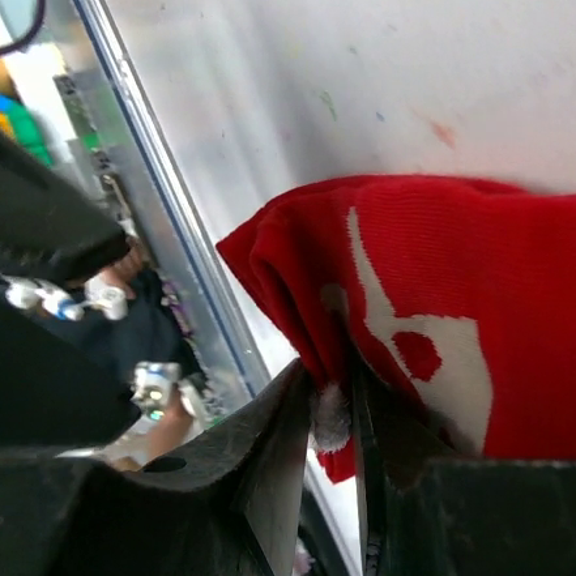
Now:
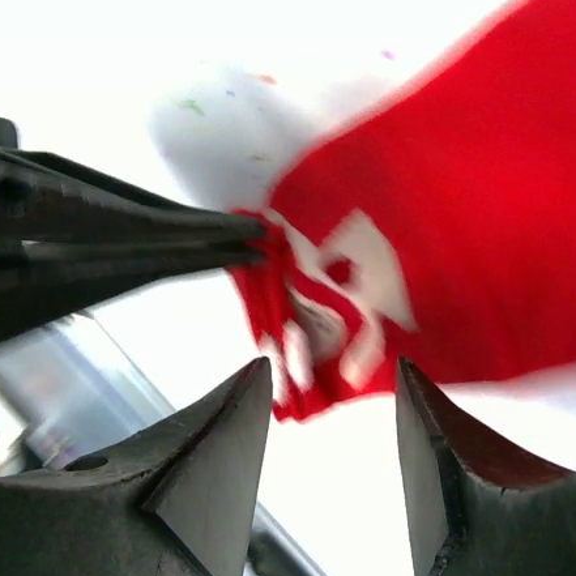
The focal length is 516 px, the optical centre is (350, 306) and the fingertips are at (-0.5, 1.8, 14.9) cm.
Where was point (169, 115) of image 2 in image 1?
[299, 95]
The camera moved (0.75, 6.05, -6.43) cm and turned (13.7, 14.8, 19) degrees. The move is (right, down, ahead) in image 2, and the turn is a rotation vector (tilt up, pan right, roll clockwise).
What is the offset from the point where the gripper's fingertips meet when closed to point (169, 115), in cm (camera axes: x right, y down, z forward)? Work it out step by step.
In image 1: (299, 95)
Lens distortion: small
Without the rotation = (299, 95) rotated by (-13.7, -14.8, -19) degrees = (119, 267)
Parallax in y = 267 - 115 = 152 px
Pixels from centre = 267 - 306 = -39 px
Depth = (focal length · move down - pixels from centre · move ahead) / parallax = (516 · 6.05 - (-39) · (-6.43)) / 152 = (3121.8 - 250.77) / 152 = 2871.03 / 152 = 18.9 cm
Right of the camera = (x - centre x) · depth / focal length = (169 - 350) · 18.9 / 516 = -6.6 cm
Down from the camera = (y - centre y) · depth / focal length = (115 - 306) · 18.9 / 516 = -7.0 cm
Offset = (right, down, depth) - fingertips = (-6.6, -7.0, 18.9) - (-0.5, 1.8, 14.9) = (-6.1, -8.8, 4.0) cm
Is that point where the fingertips would close? no
